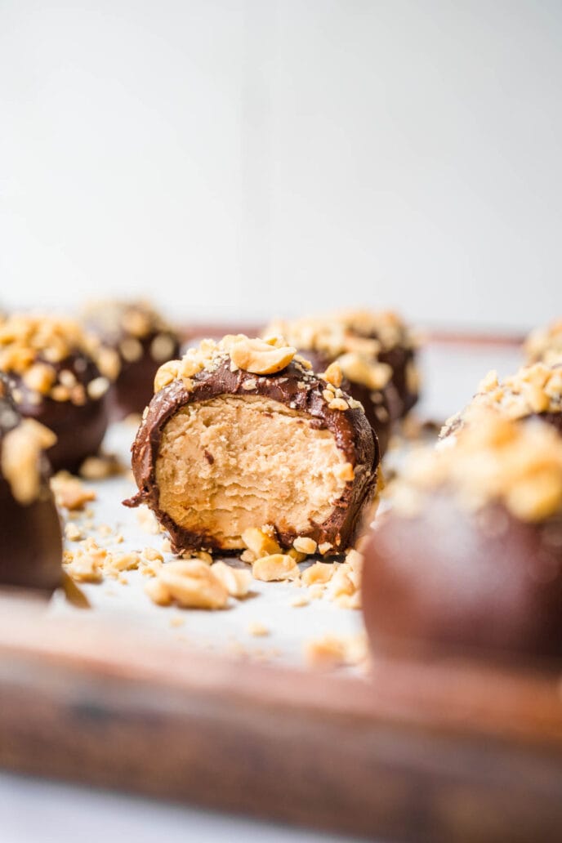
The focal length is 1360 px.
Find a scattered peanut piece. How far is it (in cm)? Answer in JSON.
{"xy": [193, 585], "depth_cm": 17.9}
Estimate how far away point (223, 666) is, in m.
0.134
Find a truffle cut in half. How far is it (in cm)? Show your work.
Pixel: (253, 448)
Edge pixels: (142, 423), (375, 479)
Apparent size = √((375 - 142)² + (479 - 423)²) = 240 px
True size ≈ 3.4 cm
Depth = focal length × true size / apparent size = 1360 × 3.4 / 240 = 19.3 cm
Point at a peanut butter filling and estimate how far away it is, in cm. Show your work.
Pixel: (247, 468)
Edge pixels: (156, 465), (351, 475)
Apparent size = √((351 - 156)² + (475 - 465)²) = 195 px
True size ≈ 2.8 cm
Depth = focal length × true size / apparent size = 1360 × 2.8 / 195 = 19.5 cm
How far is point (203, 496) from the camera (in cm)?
19.7
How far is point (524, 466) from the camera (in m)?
0.142
